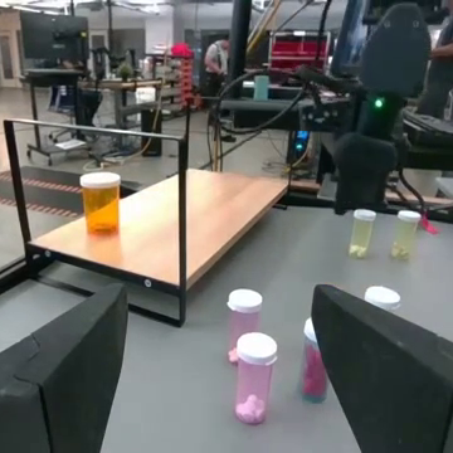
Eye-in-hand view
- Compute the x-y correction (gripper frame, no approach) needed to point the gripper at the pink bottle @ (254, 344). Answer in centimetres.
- 3.6 cm to the right; 11.0 cm down
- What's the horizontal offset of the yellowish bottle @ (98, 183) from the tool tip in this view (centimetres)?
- 11.1 cm to the left
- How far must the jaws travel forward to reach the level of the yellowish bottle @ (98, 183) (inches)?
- 14.5 in
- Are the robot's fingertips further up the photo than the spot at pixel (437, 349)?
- yes
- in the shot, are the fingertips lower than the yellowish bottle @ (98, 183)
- yes
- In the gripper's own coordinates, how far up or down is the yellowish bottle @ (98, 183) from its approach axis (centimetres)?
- 5.4 cm down
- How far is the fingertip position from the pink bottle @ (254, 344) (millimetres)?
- 178 mm
